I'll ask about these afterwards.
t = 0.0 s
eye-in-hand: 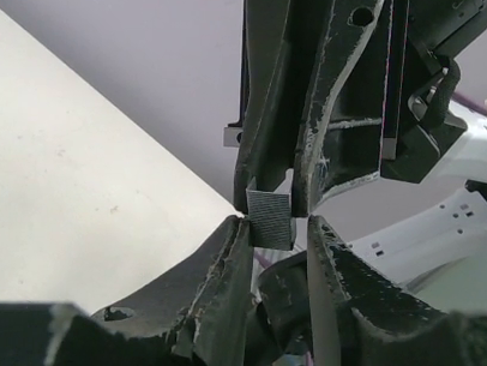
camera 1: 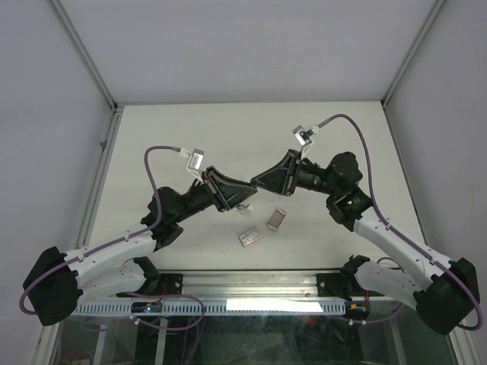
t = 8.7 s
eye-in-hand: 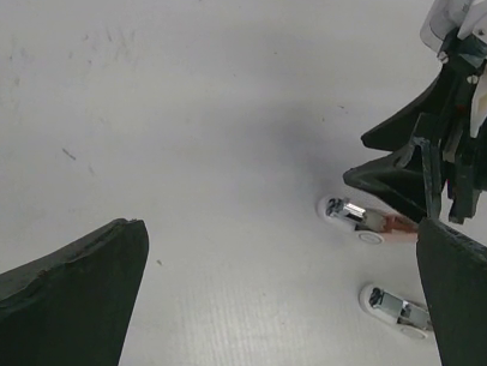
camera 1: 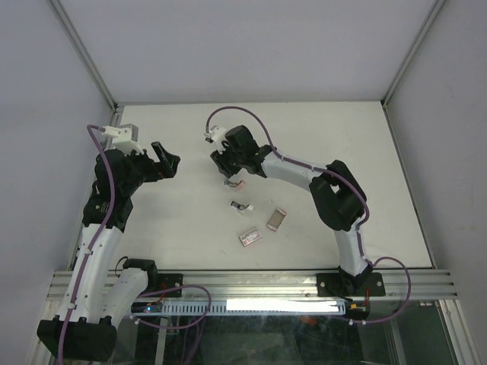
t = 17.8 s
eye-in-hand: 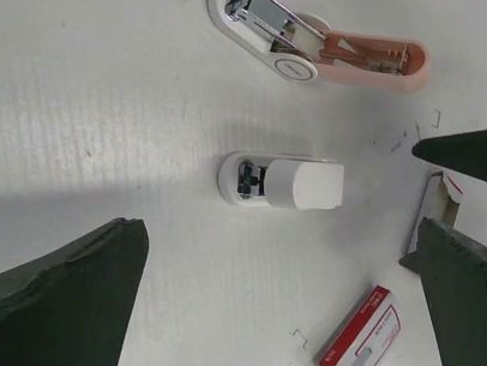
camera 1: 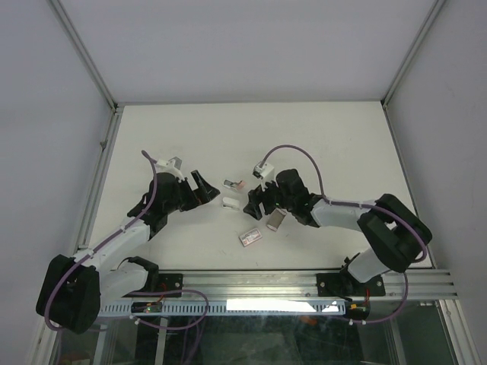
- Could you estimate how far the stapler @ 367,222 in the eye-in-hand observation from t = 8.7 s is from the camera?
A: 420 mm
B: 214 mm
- A
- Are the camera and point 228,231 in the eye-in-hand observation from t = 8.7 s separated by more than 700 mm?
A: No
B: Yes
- A
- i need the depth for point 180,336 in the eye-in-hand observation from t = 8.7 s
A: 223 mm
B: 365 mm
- B
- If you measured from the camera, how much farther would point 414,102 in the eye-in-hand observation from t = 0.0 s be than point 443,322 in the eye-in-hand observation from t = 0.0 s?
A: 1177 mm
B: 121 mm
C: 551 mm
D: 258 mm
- D
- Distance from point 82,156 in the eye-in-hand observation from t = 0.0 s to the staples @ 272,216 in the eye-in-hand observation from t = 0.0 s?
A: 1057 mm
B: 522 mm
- B
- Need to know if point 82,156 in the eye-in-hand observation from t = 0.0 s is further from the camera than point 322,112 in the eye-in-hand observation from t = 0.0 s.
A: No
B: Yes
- B
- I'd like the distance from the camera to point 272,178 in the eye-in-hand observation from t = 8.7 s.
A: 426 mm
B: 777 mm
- A
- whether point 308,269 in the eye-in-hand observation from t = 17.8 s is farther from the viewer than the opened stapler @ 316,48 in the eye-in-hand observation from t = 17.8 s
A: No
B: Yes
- B
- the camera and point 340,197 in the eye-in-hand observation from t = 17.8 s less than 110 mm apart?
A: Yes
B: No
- B
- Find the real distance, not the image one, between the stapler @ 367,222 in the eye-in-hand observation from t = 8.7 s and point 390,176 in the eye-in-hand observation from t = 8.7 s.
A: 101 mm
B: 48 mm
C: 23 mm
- A
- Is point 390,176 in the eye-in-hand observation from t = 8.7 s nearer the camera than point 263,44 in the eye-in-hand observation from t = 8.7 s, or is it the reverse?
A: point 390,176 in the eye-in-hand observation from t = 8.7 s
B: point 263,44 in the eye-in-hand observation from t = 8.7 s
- A
